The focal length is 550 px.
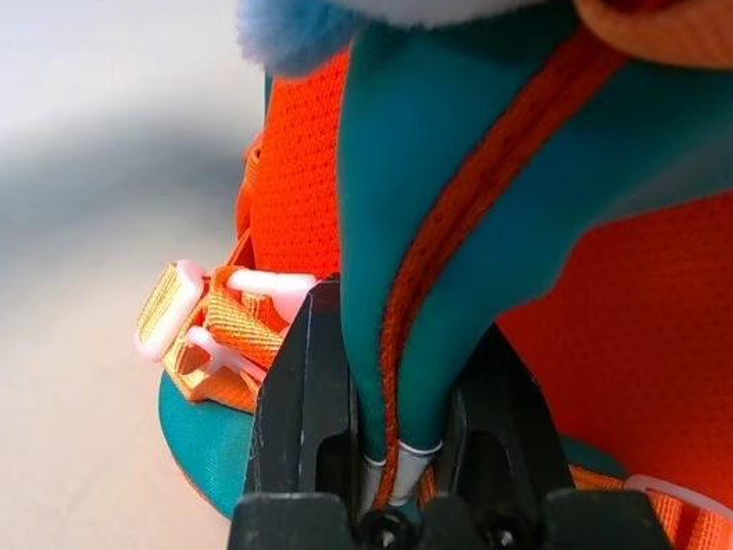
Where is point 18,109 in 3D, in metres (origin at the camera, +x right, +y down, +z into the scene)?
(-0.243, -0.116, 0.367)

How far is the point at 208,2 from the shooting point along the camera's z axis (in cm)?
54.6

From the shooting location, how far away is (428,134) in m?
0.061

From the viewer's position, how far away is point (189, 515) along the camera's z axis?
0.647 ft

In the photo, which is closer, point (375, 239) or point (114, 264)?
point (375, 239)

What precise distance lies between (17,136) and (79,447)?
0.239m

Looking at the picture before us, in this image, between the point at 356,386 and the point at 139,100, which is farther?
the point at 139,100

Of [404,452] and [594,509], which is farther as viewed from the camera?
[404,452]

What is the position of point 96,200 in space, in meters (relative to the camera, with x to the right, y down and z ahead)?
(-0.157, -0.043, 0.309)

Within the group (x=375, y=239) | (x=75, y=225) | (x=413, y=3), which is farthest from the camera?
(x=75, y=225)

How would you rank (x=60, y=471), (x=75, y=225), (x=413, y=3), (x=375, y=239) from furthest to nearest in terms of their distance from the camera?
(x=75, y=225), (x=60, y=471), (x=375, y=239), (x=413, y=3)

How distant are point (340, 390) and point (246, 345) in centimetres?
6.5

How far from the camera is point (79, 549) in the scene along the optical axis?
0.605 ft

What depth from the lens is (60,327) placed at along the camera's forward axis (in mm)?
245

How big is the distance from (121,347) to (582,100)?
234 millimetres

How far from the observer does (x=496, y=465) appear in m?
0.078

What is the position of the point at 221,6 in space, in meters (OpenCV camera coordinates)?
(-0.147, -0.273, 0.541)

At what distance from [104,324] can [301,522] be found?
0.217 metres

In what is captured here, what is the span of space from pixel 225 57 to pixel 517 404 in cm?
45.0

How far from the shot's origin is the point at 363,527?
0.064 meters

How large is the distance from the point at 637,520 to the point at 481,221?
3.8cm

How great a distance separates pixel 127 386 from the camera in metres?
0.229

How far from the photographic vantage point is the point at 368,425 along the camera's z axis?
8.8cm
